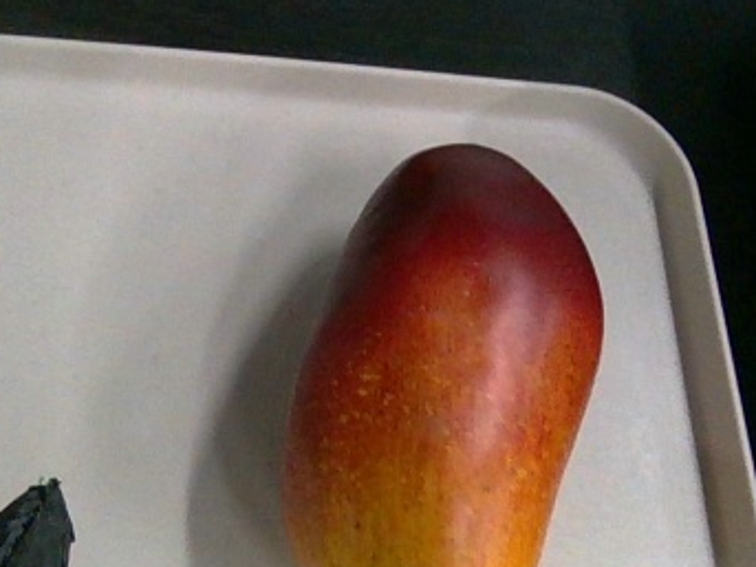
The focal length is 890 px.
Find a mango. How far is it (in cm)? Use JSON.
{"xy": [446, 373], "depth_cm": 17.1}
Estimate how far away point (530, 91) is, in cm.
26.6
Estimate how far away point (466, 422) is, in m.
0.168
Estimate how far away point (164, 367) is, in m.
0.224
